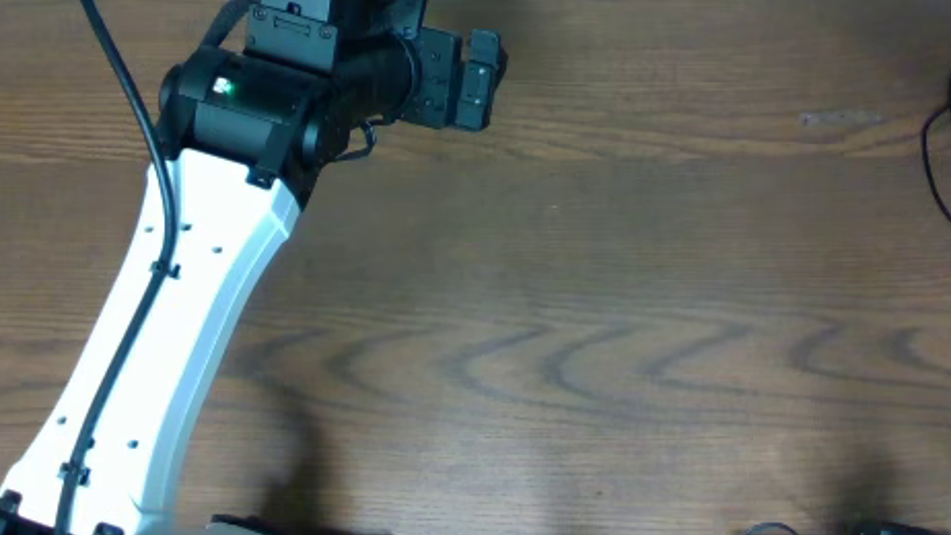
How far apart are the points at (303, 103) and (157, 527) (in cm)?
20.6
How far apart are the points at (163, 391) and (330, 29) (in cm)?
20.1
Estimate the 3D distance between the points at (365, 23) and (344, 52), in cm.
2.5
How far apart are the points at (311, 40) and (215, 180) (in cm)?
9.9
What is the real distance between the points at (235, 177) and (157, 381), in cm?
9.9
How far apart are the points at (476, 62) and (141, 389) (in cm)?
31.0
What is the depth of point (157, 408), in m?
0.414
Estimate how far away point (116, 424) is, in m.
0.409
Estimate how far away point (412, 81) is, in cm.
60.5
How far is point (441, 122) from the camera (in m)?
0.615
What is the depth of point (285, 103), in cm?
45.5
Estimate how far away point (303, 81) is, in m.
0.464
